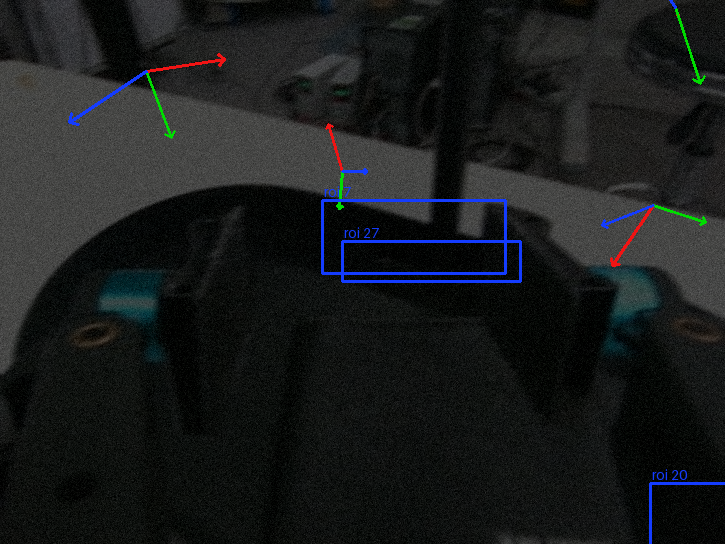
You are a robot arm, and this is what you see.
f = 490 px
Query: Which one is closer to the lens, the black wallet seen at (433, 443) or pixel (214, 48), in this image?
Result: The black wallet seen at (433, 443)
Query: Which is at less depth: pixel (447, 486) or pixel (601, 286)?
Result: Pixel (601, 286)
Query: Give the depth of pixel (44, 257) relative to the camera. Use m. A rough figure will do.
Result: 0.26 m
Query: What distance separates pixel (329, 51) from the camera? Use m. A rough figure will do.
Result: 2.00 m
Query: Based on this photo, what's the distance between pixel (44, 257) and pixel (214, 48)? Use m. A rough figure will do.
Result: 2.07 m
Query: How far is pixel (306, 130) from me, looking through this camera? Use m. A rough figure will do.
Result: 0.38 m
